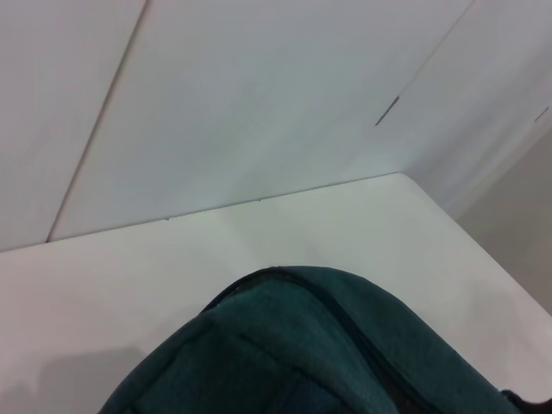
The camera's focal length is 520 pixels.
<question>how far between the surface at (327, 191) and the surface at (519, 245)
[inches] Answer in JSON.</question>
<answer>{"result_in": 47.7}</answer>
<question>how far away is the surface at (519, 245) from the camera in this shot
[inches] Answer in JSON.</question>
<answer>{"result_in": 65.1}</answer>
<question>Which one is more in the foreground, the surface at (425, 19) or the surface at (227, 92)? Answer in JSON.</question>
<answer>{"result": "surface at (227, 92)"}</answer>
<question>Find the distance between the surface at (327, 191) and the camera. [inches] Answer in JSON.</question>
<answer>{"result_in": 26.7}</answer>
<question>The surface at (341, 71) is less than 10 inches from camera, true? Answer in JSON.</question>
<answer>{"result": false}</answer>
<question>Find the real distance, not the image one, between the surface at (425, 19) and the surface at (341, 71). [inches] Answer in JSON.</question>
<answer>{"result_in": 4.1}</answer>
